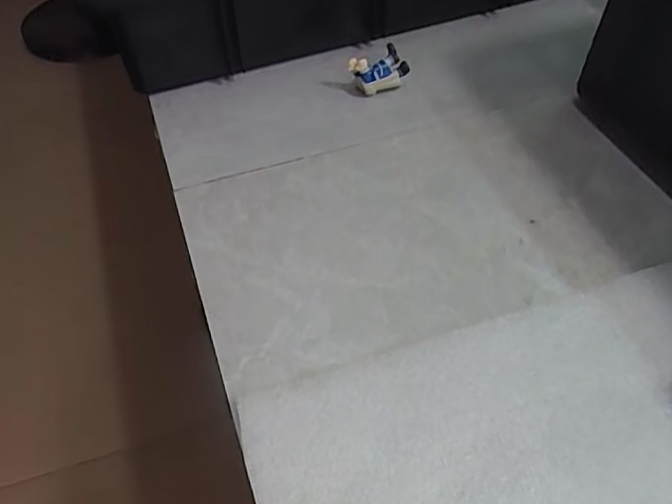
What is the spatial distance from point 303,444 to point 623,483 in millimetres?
149

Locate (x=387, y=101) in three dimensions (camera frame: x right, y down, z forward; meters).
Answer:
(0.041, -0.120, 0.457)

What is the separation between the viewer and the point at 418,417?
0.286m

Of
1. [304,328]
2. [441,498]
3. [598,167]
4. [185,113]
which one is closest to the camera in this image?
[441,498]

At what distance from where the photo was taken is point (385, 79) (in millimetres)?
457

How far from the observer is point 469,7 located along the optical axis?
1.751 ft

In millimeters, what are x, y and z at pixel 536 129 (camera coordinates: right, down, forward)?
(154, -94, 439)

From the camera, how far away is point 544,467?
10.61 inches

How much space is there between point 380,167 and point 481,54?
0.176 m

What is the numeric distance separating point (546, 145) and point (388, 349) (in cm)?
21.5

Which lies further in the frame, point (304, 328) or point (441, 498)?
point (304, 328)

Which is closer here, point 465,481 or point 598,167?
point 465,481

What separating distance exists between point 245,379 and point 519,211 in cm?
20.9

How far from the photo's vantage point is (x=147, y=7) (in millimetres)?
404

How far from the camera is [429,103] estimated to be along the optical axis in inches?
18.13

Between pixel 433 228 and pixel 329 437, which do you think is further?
pixel 433 228

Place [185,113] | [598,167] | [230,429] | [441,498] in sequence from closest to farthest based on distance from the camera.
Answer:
[441,498]
[598,167]
[185,113]
[230,429]

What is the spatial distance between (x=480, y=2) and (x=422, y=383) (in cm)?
39.1

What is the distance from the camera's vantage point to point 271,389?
0.295m

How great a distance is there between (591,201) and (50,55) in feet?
6.617

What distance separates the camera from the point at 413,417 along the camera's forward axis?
11.26 inches

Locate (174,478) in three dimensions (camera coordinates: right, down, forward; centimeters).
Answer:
(-31.3, 43.8, 111.0)

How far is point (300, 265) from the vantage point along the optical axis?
35.3 cm
